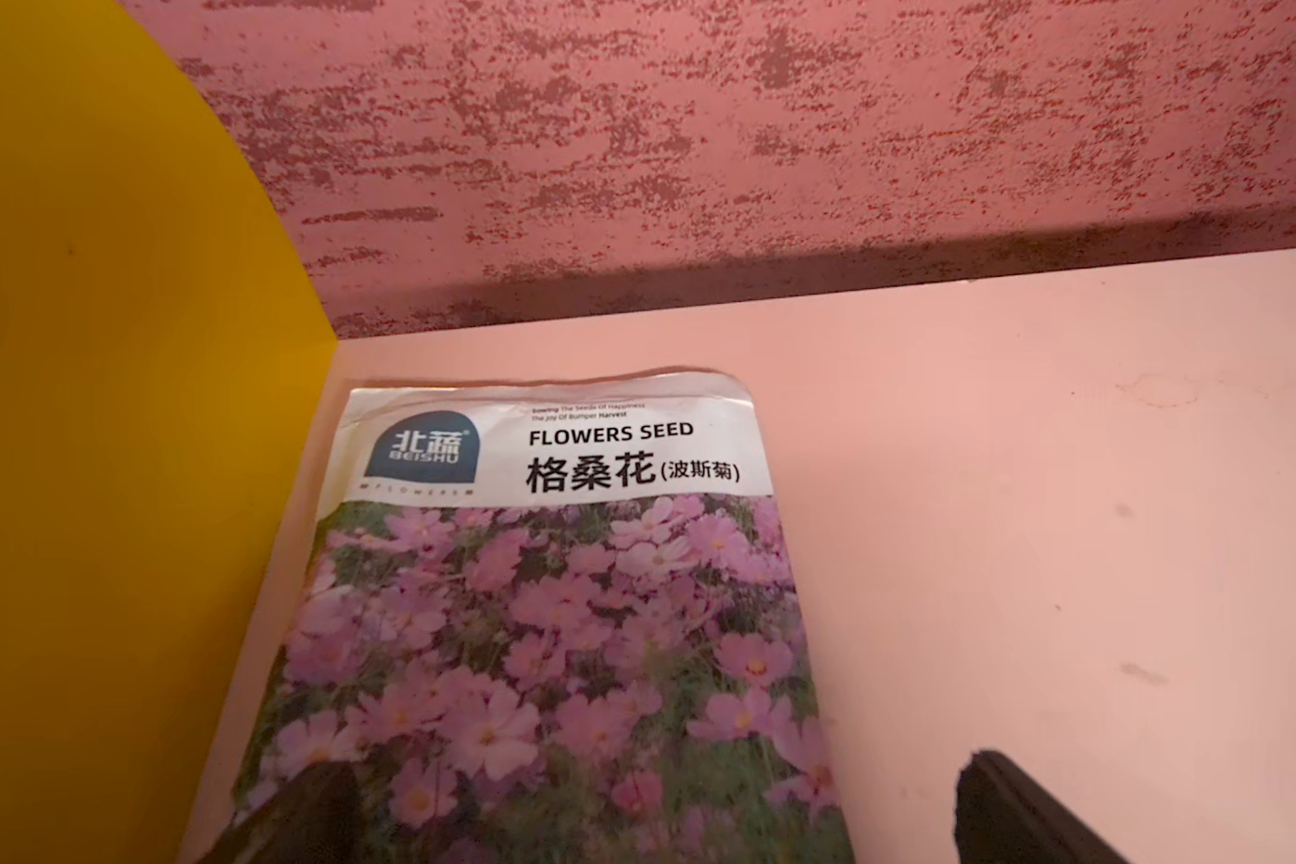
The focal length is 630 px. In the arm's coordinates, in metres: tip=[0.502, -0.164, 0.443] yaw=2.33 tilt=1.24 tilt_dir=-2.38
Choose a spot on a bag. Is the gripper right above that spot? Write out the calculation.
Bag: pixel (547, 658)
Spot straight below the gripper: (656, 813)
Gap right in the image ~ -0.021 m
Gap up in the image ~ 0.026 m
Image right, in the arm's axes = (cos(yaw), sin(yaw)) = (cos(2.33), sin(2.33)) = (-0.688, 0.725)
Image up, in the arm's axes = (-sin(yaw), cos(yaw)) = (-0.725, -0.688)
Move = gap right * image right + gap up * image up = -0.021 * (-0.688, 0.725) + 0.026 * (-0.725, -0.688) = (-0.004, -0.033) m
Target = tip + move = (0.502, -0.164) + (-0.004, -0.033) = (0.498, -0.197) m
Length of the move = sqrt((-0.004)**2 + (-0.033)**2) = 0.033 m
Lined up (within 0.02 m)? 0.033 >= 0.02, so no
